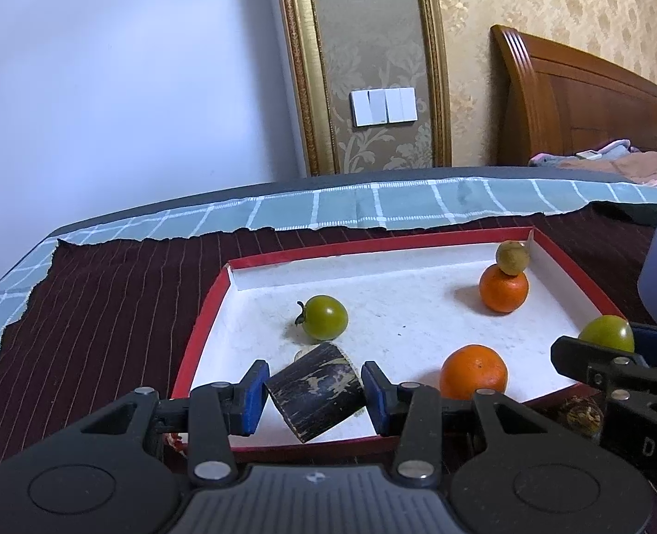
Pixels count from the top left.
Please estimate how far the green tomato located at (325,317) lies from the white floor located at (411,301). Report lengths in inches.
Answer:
They're about 3.3 in apart.
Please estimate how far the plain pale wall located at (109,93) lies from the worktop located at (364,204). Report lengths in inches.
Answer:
They're about 28.6 in apart.
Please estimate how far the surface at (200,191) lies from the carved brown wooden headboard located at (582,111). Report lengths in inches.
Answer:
They're about 51.5 in apart.
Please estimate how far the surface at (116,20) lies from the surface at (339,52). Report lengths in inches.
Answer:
They're about 22.8 in apart.
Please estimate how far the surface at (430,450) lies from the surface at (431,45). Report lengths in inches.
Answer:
They're about 37.4 in apart.
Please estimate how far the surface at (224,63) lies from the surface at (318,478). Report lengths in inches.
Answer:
They're about 35.5 in apart.
